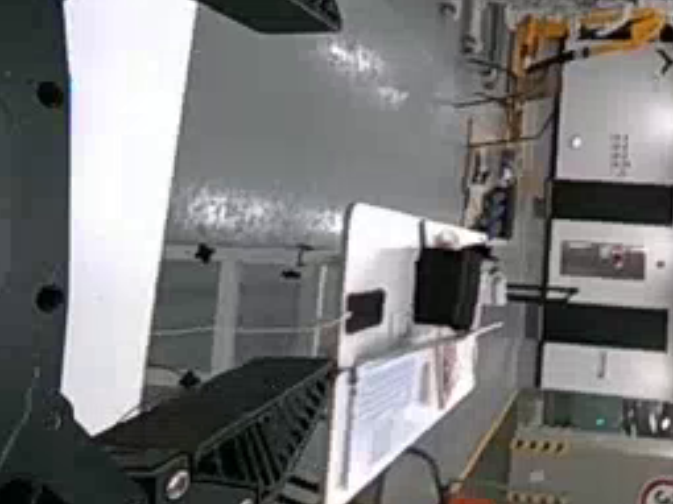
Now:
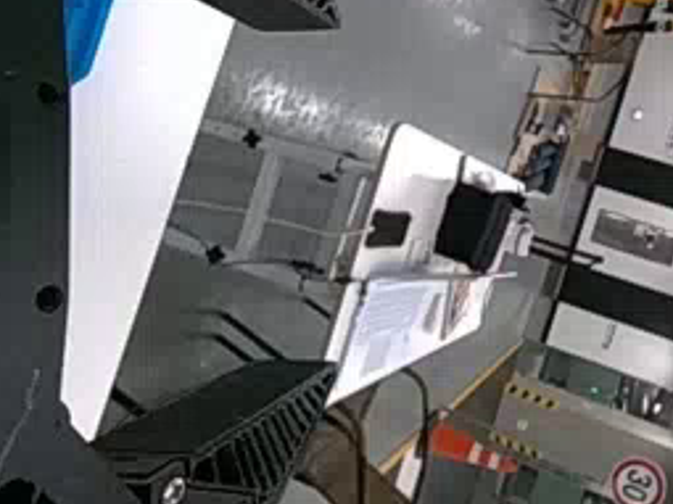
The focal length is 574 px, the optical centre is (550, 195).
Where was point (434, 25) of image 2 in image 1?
[359, 100]
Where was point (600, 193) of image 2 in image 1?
[558, 226]
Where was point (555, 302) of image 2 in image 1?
[540, 343]
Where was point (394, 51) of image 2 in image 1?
[327, 134]
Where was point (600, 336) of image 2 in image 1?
[592, 366]
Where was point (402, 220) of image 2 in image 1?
[376, 298]
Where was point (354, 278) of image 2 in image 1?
[342, 368]
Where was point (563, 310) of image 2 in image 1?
[550, 349]
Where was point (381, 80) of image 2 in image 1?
[320, 165]
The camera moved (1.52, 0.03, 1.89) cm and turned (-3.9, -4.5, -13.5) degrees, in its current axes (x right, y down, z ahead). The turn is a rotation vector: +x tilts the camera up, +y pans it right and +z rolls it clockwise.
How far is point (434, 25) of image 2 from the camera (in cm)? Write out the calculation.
In image 1: (359, 100)
Lens distortion: small
With the camera's turn undone = (359, 100) rotated by (3.9, 4.5, 13.5) degrees = (436, 25)
Shift in x = 436 - 434 = 2 px, too small to triangulate
Depth ≈ 272.3 cm
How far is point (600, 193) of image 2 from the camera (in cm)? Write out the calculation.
In image 1: (558, 226)
Lens distortion: small
With the camera's turn undone = (558, 226) rotated by (3.9, 4.5, 13.5) degrees = (600, 194)
Shift in y = 194 - 193 = 1 px, too small to triangulate
Depth ≈ 920.2 cm
